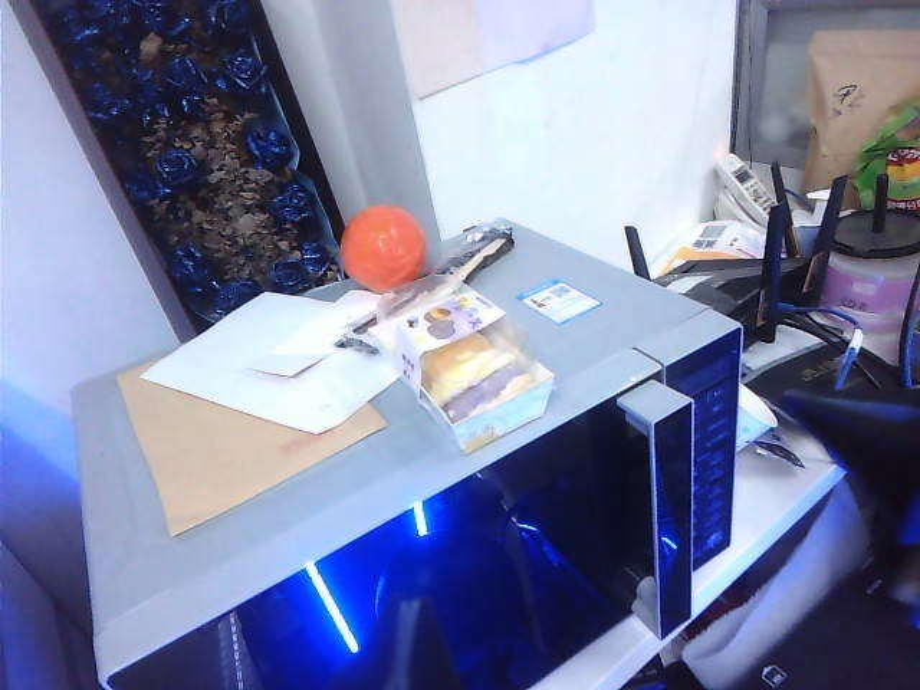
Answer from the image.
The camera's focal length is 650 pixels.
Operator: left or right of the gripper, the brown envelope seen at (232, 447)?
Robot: left
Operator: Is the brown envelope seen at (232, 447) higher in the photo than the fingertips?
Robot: yes
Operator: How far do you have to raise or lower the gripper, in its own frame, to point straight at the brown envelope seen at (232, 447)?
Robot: down: 7.7 inches
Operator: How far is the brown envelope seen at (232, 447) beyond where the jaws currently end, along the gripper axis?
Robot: 11.4 inches
